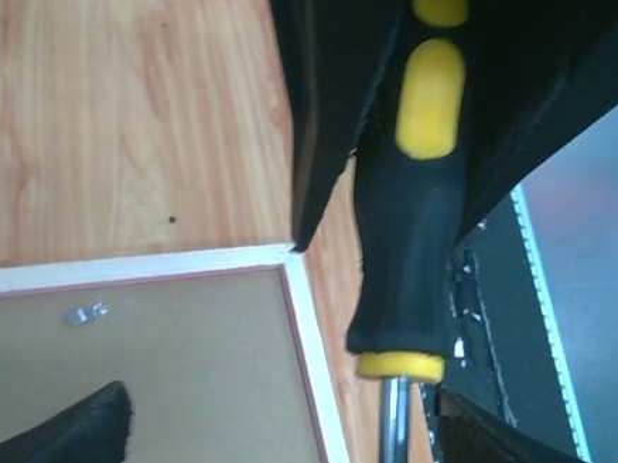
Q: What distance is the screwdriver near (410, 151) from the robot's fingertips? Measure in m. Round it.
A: 0.07
